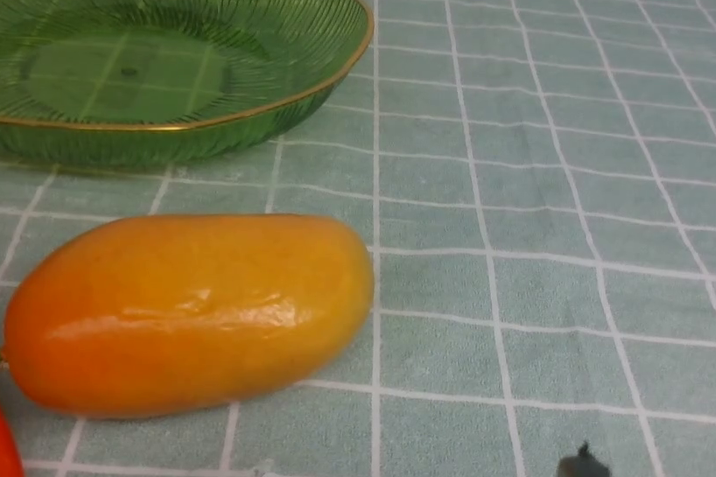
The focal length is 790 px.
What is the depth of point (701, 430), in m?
0.280
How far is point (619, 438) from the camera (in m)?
0.274
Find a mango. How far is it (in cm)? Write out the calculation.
Position in the image: (180, 312)
Opposite edges: (5, 319), (368, 312)
Size in the image = √((368 - 5)² + (319 - 312)²) = 363 px
Actual size ≈ 11.2 cm
Distance = focal length · actual size / size in the image = 790 · 11.2 / 363 = 24.4 cm
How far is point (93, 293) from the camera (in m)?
0.231
